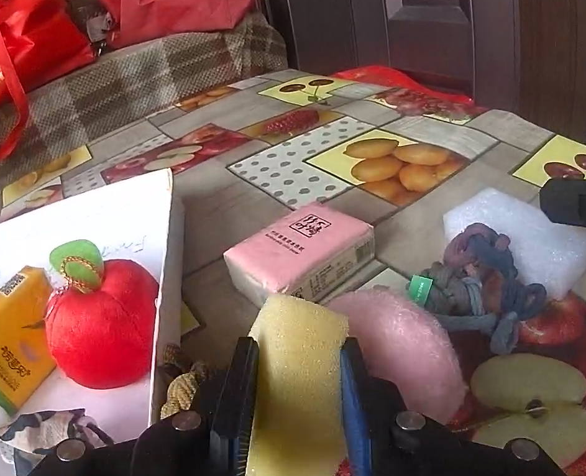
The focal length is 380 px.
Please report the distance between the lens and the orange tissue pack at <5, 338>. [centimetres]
Depth: 15.2 centimetres.
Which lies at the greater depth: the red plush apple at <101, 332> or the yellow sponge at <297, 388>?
Probably the red plush apple.
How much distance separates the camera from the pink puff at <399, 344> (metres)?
The depth is 0.122 metres.
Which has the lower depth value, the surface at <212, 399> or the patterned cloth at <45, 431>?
Closer: the surface at <212, 399>
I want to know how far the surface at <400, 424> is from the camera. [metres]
Roughly 0.075 metres.
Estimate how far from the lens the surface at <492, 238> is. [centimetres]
About 17.1 centimetres from the camera.
